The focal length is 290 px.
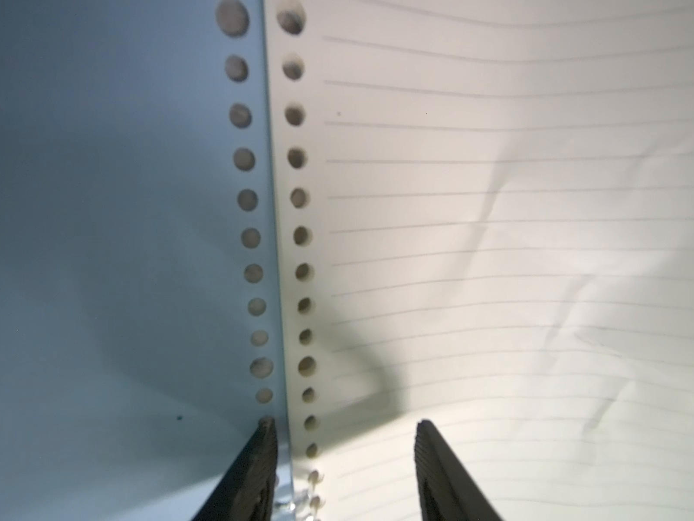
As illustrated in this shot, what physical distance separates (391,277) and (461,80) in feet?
0.18

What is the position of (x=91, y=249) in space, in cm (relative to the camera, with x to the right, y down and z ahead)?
(-6.2, -0.2, 7.0)

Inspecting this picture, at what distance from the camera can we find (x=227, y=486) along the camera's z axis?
2.65 inches

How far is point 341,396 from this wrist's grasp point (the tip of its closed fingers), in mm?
10

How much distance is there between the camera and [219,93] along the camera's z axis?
7.1cm

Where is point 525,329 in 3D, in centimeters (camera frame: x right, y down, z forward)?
(6.5, 2.3, 10.6)

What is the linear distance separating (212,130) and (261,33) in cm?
2.5

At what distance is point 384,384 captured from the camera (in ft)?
0.34

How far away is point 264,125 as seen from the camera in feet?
0.25

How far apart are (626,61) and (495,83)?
4.4cm

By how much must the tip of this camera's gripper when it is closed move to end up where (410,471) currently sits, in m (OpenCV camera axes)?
(0.025, 0.029, 0.023)

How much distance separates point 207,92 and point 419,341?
0.09m

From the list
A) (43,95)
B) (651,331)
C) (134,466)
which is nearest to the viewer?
(43,95)

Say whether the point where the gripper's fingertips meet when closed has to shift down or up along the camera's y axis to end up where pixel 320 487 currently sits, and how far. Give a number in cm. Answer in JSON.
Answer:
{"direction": "down", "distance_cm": 2.7}

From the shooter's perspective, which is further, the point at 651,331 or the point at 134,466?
the point at 651,331

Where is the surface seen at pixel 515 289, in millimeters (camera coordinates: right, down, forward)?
(59, 10, 101)

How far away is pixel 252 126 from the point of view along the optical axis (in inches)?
2.93

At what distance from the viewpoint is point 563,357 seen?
11.1 centimetres

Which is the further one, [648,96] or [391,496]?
[391,496]

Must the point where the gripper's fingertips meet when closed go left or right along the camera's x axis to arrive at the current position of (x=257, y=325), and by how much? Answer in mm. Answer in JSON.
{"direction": "left", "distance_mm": 27}

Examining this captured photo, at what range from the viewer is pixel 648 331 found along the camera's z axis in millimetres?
115

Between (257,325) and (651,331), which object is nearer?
(257,325)

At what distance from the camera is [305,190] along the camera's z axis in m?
0.08

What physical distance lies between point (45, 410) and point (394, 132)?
0.12 m

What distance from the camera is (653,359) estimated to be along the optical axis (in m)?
0.12

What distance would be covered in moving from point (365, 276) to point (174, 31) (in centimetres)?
7.4

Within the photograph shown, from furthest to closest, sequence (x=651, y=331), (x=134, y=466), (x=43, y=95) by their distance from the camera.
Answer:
(x=651, y=331) → (x=134, y=466) → (x=43, y=95)
